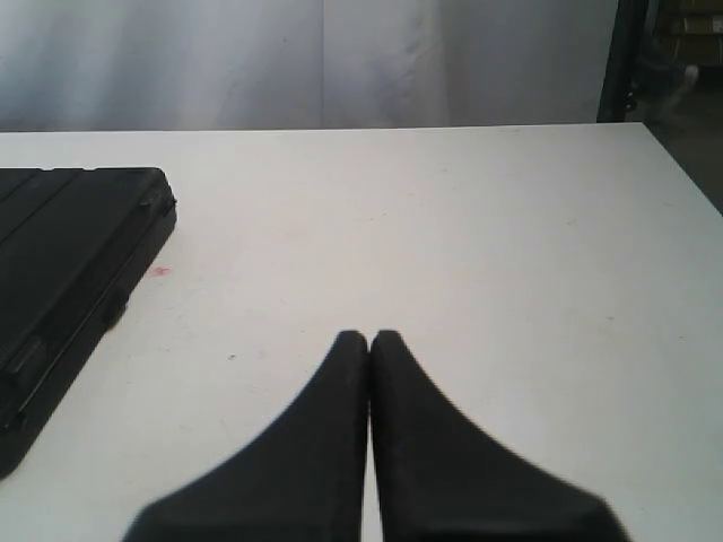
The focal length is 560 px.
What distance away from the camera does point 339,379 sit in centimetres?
9.3

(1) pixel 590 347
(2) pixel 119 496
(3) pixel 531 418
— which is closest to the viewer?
(2) pixel 119 496

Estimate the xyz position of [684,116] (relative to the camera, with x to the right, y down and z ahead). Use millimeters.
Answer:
(1477, -596, 2565)

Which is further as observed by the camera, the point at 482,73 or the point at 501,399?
the point at 482,73

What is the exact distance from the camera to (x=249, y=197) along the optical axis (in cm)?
55.1

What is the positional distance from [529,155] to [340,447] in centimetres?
58.1

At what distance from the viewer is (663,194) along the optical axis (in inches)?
20.68

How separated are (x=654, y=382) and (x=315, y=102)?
2.042ft

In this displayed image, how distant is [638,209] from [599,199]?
0.035 metres

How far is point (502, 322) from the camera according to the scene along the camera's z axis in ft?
1.281

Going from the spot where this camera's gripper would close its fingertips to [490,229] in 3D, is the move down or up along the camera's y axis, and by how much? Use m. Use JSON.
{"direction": "up", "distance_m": 0.049}

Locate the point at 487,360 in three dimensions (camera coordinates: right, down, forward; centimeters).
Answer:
(8.2, 7.3, 36.1)

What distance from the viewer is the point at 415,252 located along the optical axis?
18.31 inches

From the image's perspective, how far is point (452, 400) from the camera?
33.6 centimetres

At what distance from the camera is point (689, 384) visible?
0.340 metres

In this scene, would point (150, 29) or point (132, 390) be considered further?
point (150, 29)

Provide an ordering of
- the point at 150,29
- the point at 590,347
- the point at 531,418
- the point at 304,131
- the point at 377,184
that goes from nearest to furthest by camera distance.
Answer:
the point at 531,418
the point at 590,347
the point at 377,184
the point at 304,131
the point at 150,29

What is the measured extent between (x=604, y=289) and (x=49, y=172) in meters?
0.462

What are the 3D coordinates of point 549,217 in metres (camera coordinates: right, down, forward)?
(0.170, -0.027, 0.502)

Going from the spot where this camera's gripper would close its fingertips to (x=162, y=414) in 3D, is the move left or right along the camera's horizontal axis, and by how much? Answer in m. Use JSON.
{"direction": "left", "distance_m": 0.119}

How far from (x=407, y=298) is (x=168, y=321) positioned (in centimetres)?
17.4

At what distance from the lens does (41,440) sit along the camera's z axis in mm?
321

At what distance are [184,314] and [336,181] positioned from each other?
0.228 m

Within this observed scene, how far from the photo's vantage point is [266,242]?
48.4 cm

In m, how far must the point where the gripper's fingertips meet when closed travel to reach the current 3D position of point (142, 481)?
0.231

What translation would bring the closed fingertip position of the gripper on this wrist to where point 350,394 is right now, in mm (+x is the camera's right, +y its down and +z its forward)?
(-3, -10, -32)

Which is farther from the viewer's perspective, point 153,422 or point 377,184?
point 377,184
